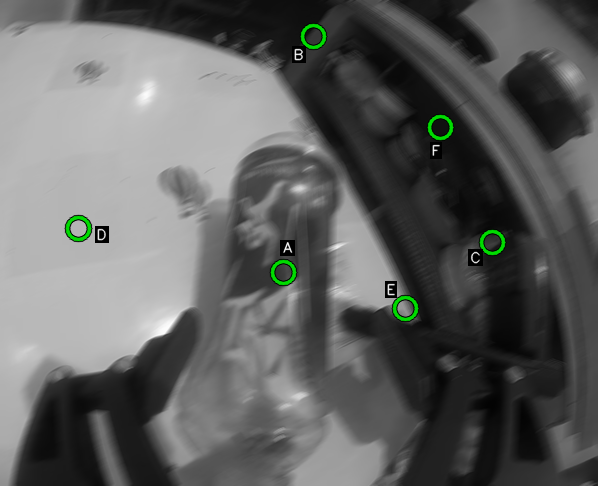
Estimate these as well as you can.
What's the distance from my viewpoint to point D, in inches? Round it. 5 inches
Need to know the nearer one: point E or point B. point E
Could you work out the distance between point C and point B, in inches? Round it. 38 inches
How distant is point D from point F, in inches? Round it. 48 inches
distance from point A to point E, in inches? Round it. 9 inches
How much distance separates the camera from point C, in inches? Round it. 20 inches
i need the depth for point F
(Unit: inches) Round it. 37 inches
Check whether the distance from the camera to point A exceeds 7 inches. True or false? false
